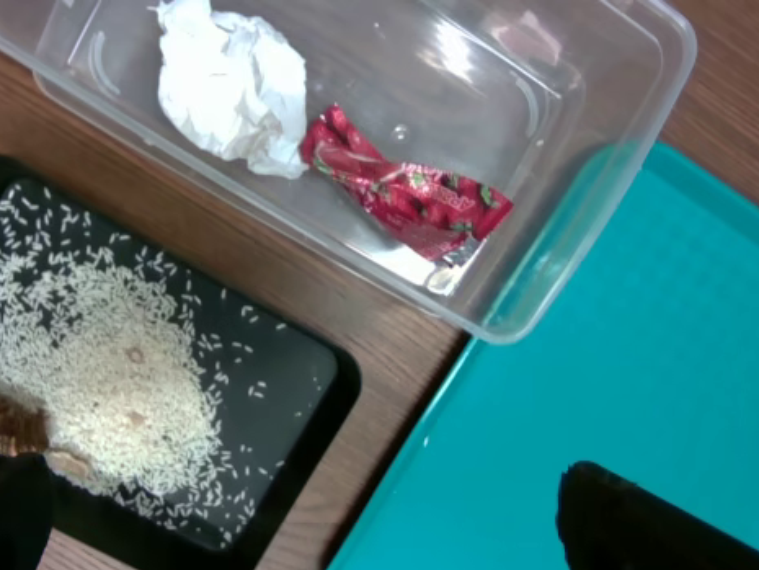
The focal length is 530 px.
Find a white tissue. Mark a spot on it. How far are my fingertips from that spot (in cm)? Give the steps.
Where the fingertips would meet: pixel (304, 483), depth ~ 9.5 cm
White tissue: pixel (232, 80), depth ~ 30.5 cm
Forward = object depth - fingertip depth = 30.5 - 9.5 = 21.0 cm
Right of the fingertips ~ -4.3 cm
Down from the fingertips ~ -15.7 cm
Straight-line distance = sqrt(forward**2 + right**2 + down**2) = sqrt(21.0**2 + (-4.3)**2 + (-15.7)**2) = 26.6 cm
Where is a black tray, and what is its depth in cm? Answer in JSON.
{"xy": [286, 423], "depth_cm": 36.5}
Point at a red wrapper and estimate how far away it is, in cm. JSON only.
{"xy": [434, 209], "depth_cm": 30.8}
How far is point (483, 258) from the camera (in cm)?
36.5
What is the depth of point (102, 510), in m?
0.361
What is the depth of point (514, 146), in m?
0.357
